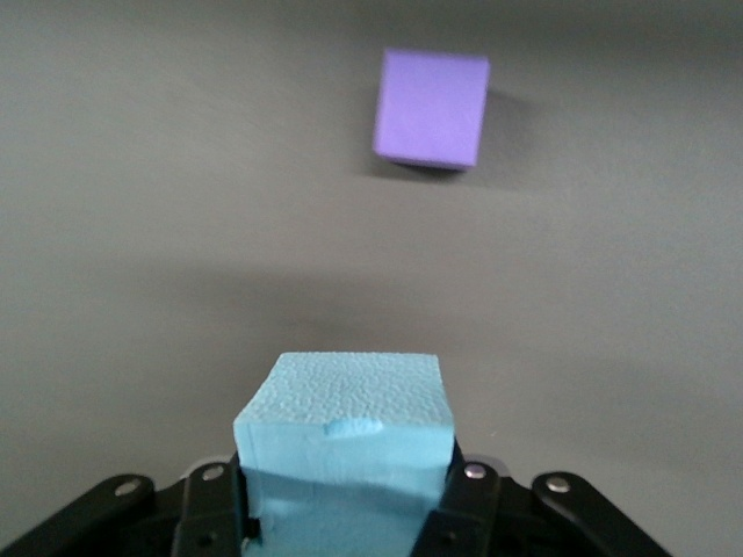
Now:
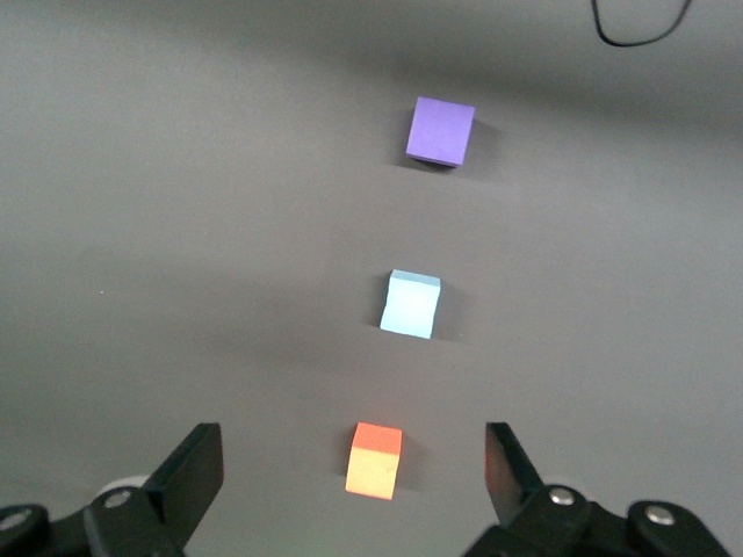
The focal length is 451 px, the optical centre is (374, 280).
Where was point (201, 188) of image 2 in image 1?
[81, 235]
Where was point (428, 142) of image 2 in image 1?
[413, 129]
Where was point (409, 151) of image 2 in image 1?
[383, 149]
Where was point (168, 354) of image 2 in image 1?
[65, 477]
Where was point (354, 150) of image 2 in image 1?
[300, 157]
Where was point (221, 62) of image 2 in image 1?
[86, 39]
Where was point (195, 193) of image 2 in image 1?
[74, 242]
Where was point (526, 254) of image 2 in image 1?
[592, 302]
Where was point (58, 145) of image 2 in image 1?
out of view
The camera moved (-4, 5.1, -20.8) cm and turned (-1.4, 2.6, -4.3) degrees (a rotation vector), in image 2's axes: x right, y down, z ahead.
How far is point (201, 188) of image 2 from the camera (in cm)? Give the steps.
In image 1: (81, 235)
Lens distortion: small
Without the rotation = (81, 235) rotated by (1.4, -2.6, 4.3) degrees = (55, 199)
Shift in x = 55 - 201 = -146 px
Pixels from centre = 55 - 374 = -319 px
Depth = (focal length × move right - pixels from centre × move ahead) / shift = (451 × (-4) - (-319) × (-20.8)) / (-146) = (-1804 - 6635.2) / (-146) = -8439.2 / (-146) = 57.8 cm
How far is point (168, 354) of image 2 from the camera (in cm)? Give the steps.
In image 1: (65, 477)
Lens distortion: small
Without the rotation = (65, 477) rotated by (1.4, -2.6, 4.3) degrees = (23, 445)
Shift in x = 23 - 168 = -145 px
Pixels from centre = 23 - 374 = -351 px
Depth = (focal length × move right - pixels from centre × move ahead) / shift = (451 × (-4) - (-351) × (-20.8)) / (-145) = (-1804 - 7300.8) / (-145) = -9104.8 / (-145) = 62.8 cm
